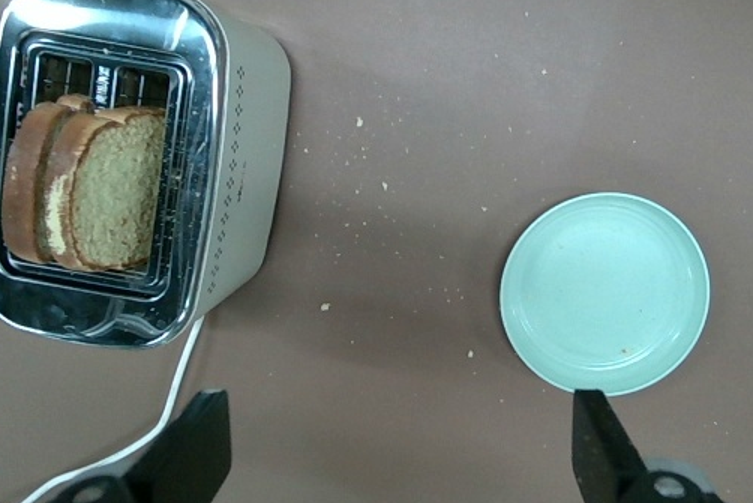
Right or left: which direction should I push the toaster to widen its gap from the photo's centre line?
=> Left.
From the wrist camera's view, which side of the toaster faces away from the gripper: right or left?
=> Left.
